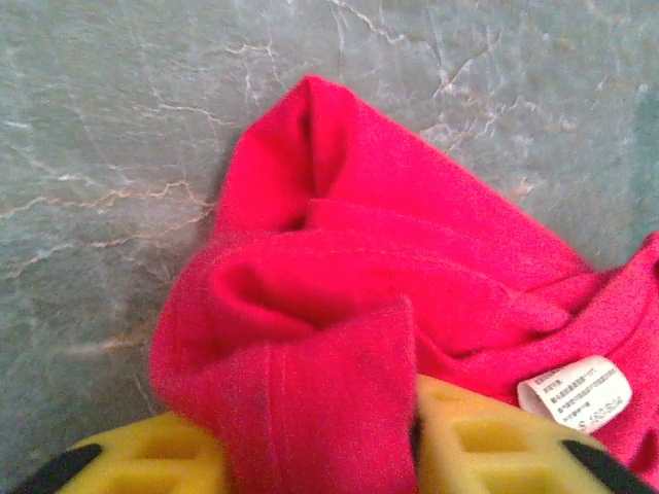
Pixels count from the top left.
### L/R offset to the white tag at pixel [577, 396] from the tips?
6.8cm right.

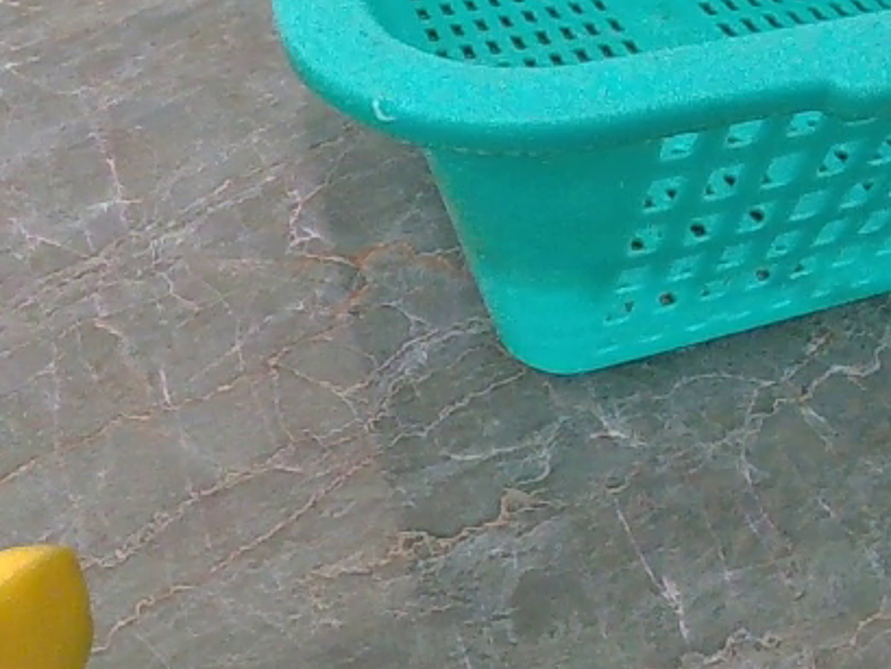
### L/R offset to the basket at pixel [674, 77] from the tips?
1.9cm right.

